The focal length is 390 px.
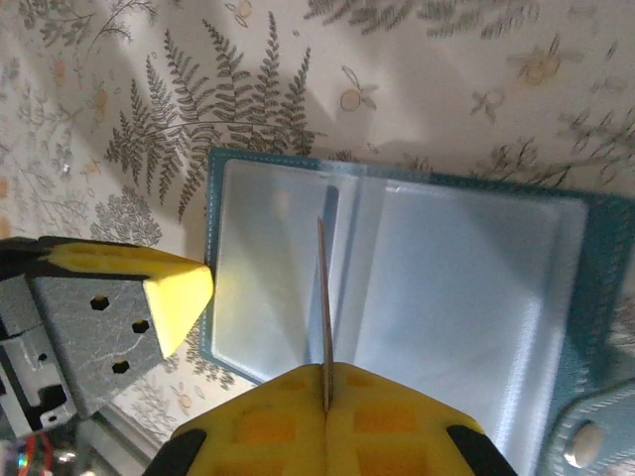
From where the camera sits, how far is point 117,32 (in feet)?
0.751

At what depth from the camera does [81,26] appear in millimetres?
249

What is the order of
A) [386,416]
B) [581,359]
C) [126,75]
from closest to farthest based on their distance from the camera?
[386,416] < [581,359] < [126,75]

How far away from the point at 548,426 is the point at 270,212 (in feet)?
0.391

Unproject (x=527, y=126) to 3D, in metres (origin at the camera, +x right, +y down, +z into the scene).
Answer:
(0.063, -0.034, 0.118)

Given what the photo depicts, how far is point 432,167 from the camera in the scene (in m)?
0.134

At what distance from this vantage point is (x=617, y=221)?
0.101 m

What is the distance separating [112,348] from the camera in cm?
14.3

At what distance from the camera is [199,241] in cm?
20.0

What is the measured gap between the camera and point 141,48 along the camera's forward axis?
8.56 inches

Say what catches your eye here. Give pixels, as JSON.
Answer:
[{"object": "clear sleeves", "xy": [466, 288]}]

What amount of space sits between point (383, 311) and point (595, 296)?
0.063 metres

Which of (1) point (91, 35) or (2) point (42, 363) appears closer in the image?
(2) point (42, 363)

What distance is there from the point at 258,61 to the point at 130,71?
9.9 cm

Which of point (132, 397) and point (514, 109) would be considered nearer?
point (514, 109)

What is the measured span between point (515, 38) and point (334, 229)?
0.277ft

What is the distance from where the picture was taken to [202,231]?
0.198 meters

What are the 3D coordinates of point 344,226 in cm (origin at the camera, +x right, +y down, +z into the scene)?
(0.9, -0.4, 14.2)
